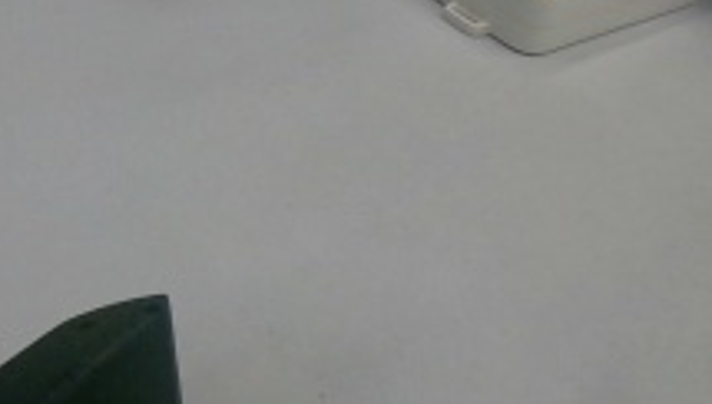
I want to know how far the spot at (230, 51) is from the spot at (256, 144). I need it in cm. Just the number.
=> 5.6
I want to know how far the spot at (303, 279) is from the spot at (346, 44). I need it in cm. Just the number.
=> 13.1
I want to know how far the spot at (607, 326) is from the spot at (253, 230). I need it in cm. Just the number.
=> 10.6
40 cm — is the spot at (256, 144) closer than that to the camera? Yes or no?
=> Yes
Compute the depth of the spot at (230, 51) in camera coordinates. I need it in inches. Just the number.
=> 11.1
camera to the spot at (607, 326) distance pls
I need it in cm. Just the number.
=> 19.9
